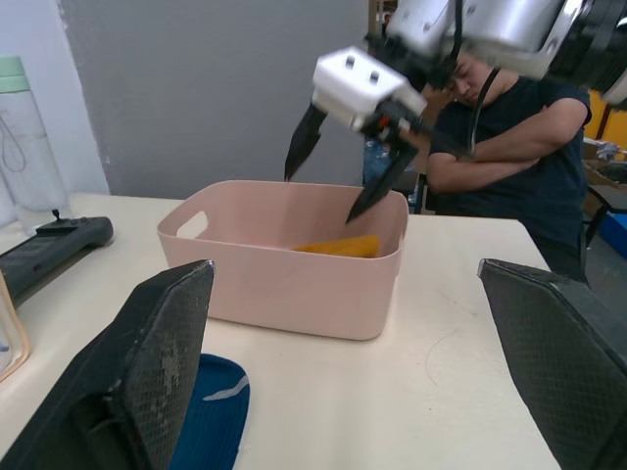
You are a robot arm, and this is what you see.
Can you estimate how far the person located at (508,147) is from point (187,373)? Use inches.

38.9

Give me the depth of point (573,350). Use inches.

2.6

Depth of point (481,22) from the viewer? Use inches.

10.1

